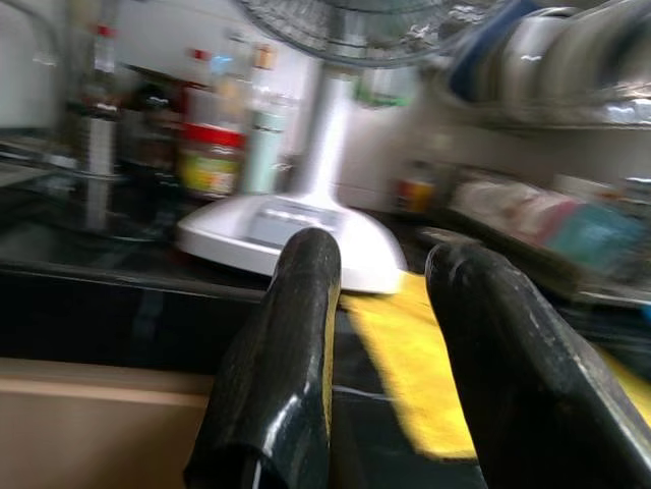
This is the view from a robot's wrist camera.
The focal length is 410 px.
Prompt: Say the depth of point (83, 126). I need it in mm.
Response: About 646 mm.

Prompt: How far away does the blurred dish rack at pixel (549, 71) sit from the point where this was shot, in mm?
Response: Around 608 mm.

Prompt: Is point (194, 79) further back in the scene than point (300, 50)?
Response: yes

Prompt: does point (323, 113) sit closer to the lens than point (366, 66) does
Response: no

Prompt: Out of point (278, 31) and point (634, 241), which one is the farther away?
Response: It's point (634, 241).

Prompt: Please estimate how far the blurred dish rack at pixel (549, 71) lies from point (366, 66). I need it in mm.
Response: approx 349 mm

